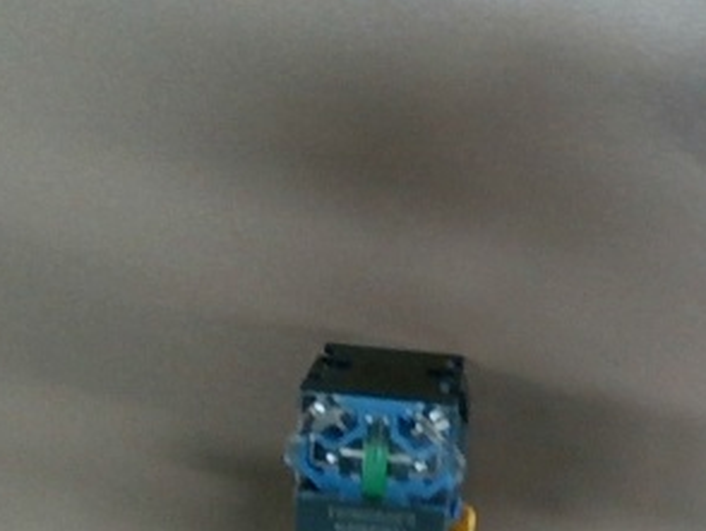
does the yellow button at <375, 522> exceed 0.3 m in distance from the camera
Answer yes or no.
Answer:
no
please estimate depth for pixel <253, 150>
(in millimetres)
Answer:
Close to 208 mm.
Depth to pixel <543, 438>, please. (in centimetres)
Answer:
It's 21.6 cm away.
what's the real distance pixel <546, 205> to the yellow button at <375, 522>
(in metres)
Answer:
Around 0.077 m.
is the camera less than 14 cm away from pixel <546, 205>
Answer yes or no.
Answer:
no
